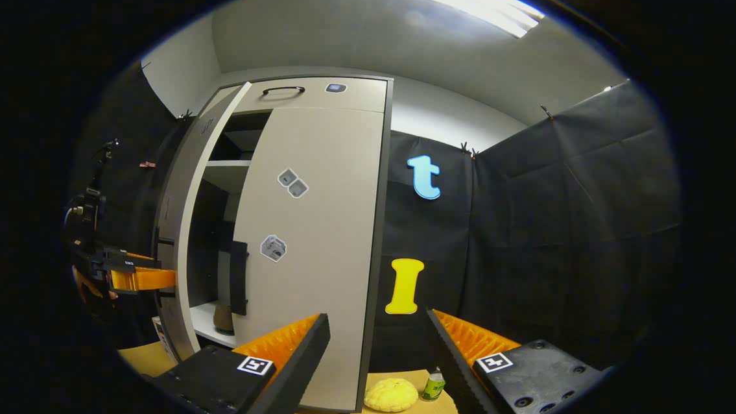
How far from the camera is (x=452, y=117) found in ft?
4.568

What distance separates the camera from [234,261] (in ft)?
0.896

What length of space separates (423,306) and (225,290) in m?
0.866

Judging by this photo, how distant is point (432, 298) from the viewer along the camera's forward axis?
881mm

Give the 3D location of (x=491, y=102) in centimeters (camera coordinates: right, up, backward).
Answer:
(125.7, 125.6, -160.3)

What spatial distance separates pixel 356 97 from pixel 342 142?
6.24 inches

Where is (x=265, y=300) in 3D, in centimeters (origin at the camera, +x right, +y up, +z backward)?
(-17.8, -17.7, -29.0)

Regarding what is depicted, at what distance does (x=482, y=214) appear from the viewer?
1.003 metres

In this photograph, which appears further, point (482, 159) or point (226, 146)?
point (482, 159)

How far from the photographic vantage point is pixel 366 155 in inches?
14.76

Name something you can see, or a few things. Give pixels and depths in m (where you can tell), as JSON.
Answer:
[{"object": "pale grey shoe cabinet", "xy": [320, 242], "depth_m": 0.327}, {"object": "bottle", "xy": [433, 385]}]

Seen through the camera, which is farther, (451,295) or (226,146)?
(451,295)

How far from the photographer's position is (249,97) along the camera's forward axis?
41.9 centimetres

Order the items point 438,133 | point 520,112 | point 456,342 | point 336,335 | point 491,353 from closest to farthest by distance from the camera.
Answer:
point 491,353 < point 456,342 < point 336,335 < point 438,133 < point 520,112

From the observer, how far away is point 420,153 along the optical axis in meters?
1.111

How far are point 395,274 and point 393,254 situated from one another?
10.7cm

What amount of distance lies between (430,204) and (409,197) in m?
0.121

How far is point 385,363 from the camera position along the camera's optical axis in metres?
0.742
